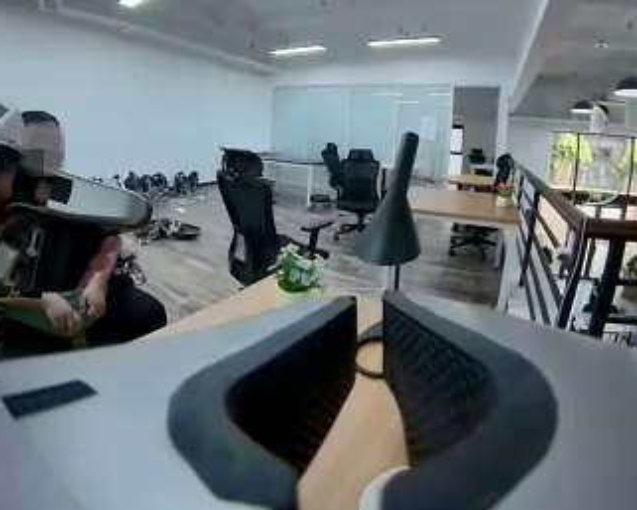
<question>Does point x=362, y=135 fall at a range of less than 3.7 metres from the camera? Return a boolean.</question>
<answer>False</answer>
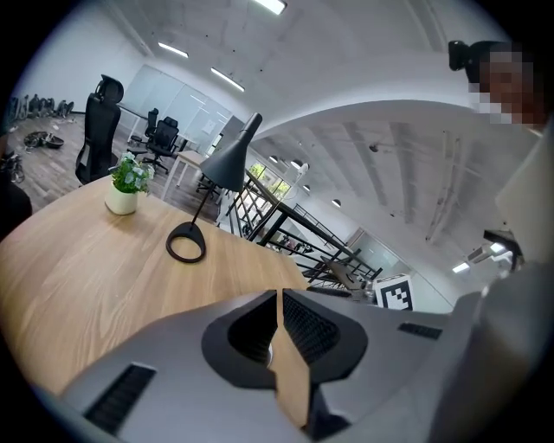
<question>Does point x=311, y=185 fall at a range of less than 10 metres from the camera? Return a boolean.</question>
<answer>True</answer>
